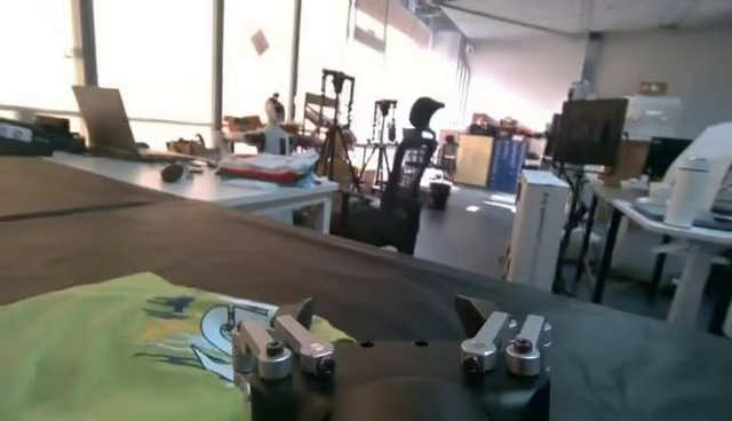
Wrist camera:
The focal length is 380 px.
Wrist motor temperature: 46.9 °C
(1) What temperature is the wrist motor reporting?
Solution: The wrist motor is reporting 46.9 °C.
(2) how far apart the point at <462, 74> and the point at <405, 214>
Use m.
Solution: 6.25 meters
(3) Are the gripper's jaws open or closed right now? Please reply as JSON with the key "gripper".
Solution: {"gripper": "open"}
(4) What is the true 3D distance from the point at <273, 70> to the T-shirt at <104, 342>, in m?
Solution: 5.14 meters
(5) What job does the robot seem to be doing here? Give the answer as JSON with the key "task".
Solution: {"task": "handling a garment on a table, possibly to fold it"}
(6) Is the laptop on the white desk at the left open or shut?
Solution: The laptop on the left desk is open.
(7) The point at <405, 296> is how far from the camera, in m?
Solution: 0.47 meters
